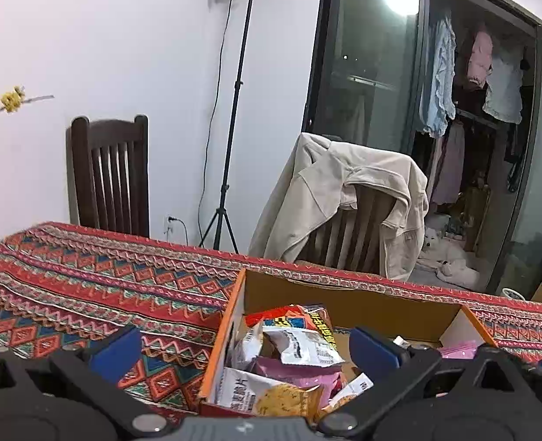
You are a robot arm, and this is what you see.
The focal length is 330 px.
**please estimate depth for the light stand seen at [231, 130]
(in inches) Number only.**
65.8

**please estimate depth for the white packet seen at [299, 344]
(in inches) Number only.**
10.6

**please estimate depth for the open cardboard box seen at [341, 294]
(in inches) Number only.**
16.1

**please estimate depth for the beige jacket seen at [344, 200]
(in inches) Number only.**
43.8

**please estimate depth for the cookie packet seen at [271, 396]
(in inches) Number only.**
9.0

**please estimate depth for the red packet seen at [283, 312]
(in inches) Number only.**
14.2

